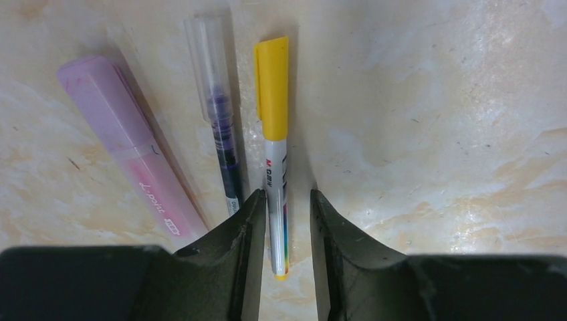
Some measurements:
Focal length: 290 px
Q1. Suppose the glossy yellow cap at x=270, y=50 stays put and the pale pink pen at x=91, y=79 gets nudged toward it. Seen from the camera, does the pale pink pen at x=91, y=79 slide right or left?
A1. right

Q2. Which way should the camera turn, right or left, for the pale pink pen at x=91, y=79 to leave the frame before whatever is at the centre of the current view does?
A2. right

